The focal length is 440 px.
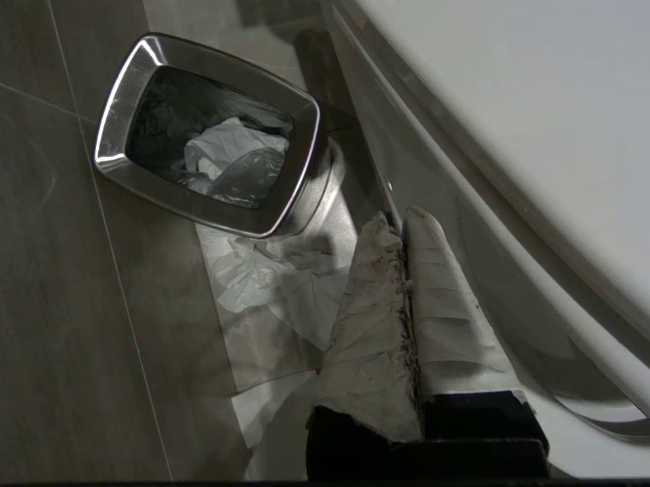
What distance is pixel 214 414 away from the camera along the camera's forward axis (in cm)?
66.2

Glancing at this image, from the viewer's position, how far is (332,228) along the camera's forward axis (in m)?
0.793

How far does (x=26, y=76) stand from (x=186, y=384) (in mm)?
398

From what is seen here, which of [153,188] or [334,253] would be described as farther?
[334,253]

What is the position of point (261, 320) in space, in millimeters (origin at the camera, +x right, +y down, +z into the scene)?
(-110, 138, 789)

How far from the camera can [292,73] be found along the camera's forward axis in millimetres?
790

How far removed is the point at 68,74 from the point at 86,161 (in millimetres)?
111

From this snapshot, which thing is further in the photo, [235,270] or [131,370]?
[235,270]

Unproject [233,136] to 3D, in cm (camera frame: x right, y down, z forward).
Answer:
(-12.1, -14.5, 60.5)

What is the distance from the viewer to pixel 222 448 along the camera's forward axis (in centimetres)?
65.9

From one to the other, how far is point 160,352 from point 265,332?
262 millimetres

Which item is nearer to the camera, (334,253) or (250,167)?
(250,167)

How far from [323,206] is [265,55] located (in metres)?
0.291

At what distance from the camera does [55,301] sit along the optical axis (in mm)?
405

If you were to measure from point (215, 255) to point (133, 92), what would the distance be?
1.014 feet

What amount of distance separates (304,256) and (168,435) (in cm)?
36.6

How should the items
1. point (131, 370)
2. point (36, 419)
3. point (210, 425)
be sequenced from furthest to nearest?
1. point (210, 425)
2. point (131, 370)
3. point (36, 419)

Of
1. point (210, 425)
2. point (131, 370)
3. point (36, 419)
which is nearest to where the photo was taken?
point (36, 419)

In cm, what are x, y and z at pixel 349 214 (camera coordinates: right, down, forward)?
(4.6, -5.3, 78.8)

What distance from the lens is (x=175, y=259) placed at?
671 mm

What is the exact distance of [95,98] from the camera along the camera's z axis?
1.884ft

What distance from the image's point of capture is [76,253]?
45.3 cm

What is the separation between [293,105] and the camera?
484 millimetres
